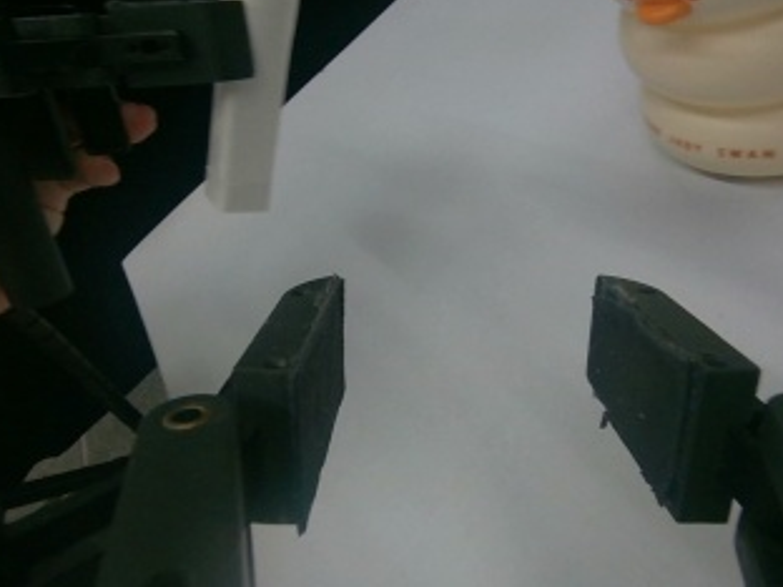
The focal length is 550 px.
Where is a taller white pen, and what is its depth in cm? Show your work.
Position in the image: (247, 101)
Edge pixels: (214, 94), (281, 99)
Apparent size = sqrt((281 - 214)**2 + (99 - 94)**2) = 67 px
Real size ~ 2.2 cm
Distance from the camera = focal length * real size / apparent size = 550 * 2.2 / 67 = 18.1 cm
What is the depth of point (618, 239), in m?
0.213
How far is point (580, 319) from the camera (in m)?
0.201
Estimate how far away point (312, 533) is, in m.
0.207
